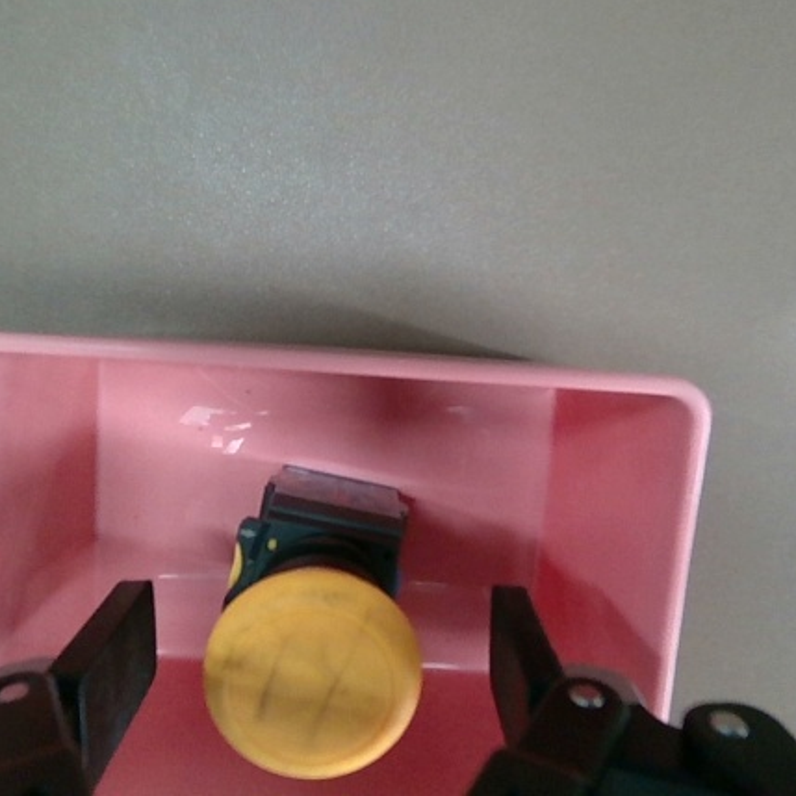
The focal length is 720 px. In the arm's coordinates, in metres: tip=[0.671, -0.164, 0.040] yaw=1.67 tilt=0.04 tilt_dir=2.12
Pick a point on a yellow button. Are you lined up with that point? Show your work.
Yellow button: pixel (310, 670)
Where the gripper would land: (328, 614)
Error right in the image ≈ -0.002 m
Error up in the image ≈ 0.009 m (measured in the arm's xy plane; from this camera angle, the point appears below the landing spot)
Image right, in the arm's axes = (cos(yaw), sin(yaw)) = (cos(1.67), sin(1.67)) = (-0.099, 0.995)
Image up, in the arm's axes = (-sin(yaw), cos(yaw)) = (-0.995, -0.099)
Move = error right × image right + error up × image up = -0.002 × (-0.099, 0.995) + 0.009 × (-0.995, -0.099) = (-0.009, -0.003) m
New position = tip + move = (0.671, -0.164) + (-0.009, -0.003) = (0.662, -0.167) m
Distance to move = √((-0.009)² + (-0.003)²) = 0.009 m
Lined up (within 0.02 m)? 0.009 < 0.02, so yes
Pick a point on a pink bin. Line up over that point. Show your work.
Pink bin: pixel (88, 462)
Where the gripper would land: (328, 614)
Error right in the image ≈ -0.064 m
Error up in the image ≈ 0.029 m
Image right, in the arm's axes = (cos(yaw), sin(yaw)) = (cos(1.67), sin(1.67)) = (-0.099, 0.995)
Image up, in the arm's axes = (-sin(yaw), cos(yaw)) = (-0.995, -0.099)
Move = error right × image right + error up × image up = -0.064 × (-0.099, 0.995) + 0.029 × (-0.995, -0.099) = (-0.023, -0.067) m
New position = tip + move = (0.671, -0.164) + (-0.023, -0.067) = (0.648, -0.231) m
Distance to move = √((-0.023)² + (-0.067)²) = 0.071 m
Lined up before moving (within 0.02 m)? 0.071 ≥ 0.02, so no
